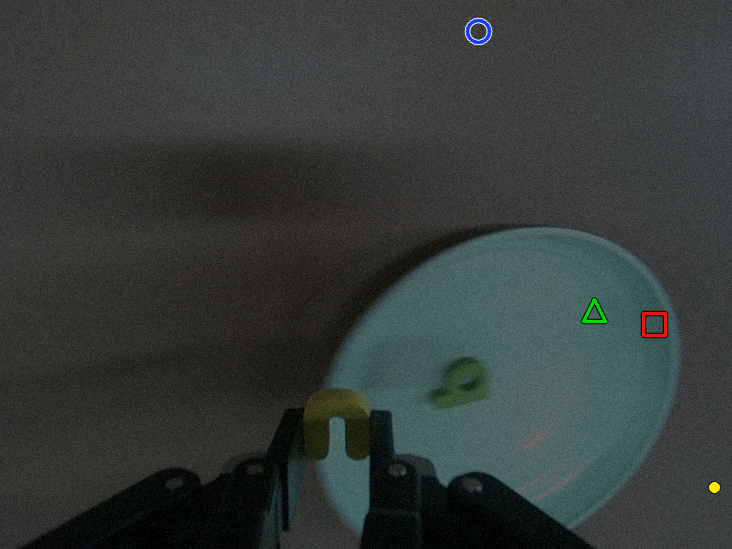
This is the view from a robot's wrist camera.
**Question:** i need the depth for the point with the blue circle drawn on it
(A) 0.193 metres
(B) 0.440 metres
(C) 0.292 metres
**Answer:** (A)

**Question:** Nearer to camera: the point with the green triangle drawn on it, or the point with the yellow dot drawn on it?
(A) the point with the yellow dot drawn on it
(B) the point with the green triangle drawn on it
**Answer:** (B)

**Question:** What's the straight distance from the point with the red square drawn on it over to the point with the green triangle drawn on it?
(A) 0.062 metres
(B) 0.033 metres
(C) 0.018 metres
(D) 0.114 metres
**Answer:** (B)

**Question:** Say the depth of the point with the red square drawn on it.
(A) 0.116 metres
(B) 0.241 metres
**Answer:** (B)

